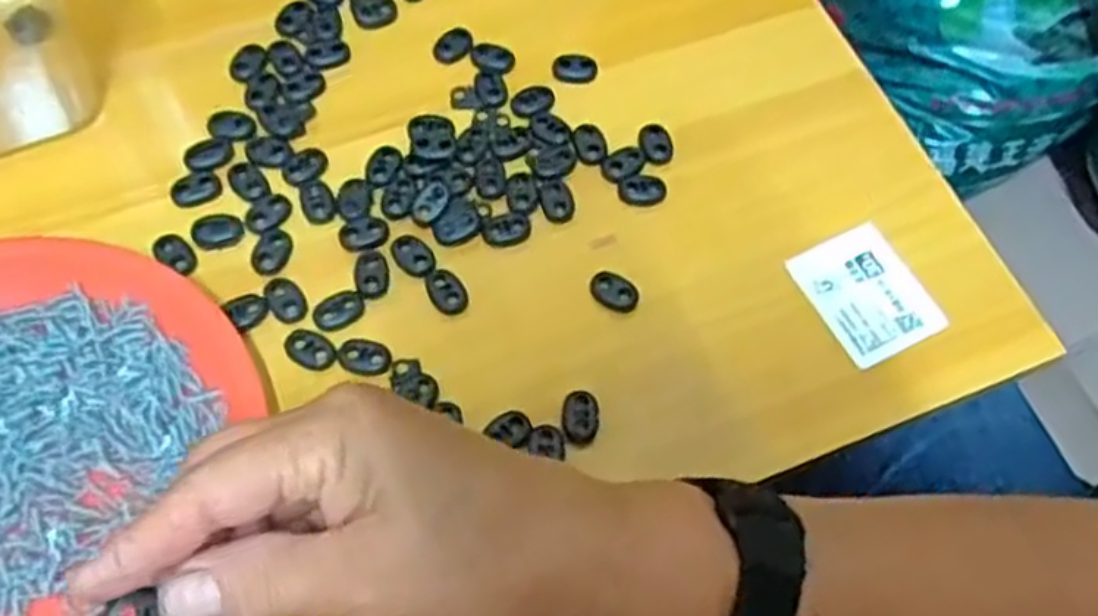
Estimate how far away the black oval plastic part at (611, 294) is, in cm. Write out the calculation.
Edges: (590, 282), (638, 301)
Actual size ≈ 2.3 cm
Size in the image = √((638 - 590)² + (301 - 282)²) = 52 px
Focal length ≈ 990 px
Depth = focal length · actual size / size in the image = 990 · 2.3 / 52 = 43.8 cm
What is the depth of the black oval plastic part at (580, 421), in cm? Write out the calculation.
Edges: (580, 390), (580, 446)
Actual size ≈ 2.3 cm
Size in the image = 446 - 390 = 56 px
Depth = focal length · actual size / size in the image = 990 · 2.3 / 56 = 40.7 cm
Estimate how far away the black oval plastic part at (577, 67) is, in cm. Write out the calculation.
Edges: (551, 68), (598, 68)
Actual size ≈ 2.3 cm
Size in the image = 598 - 551 = 47 px
Depth = focal length · actual size / size in the image = 990 · 2.3 / 47 = 48.4 cm
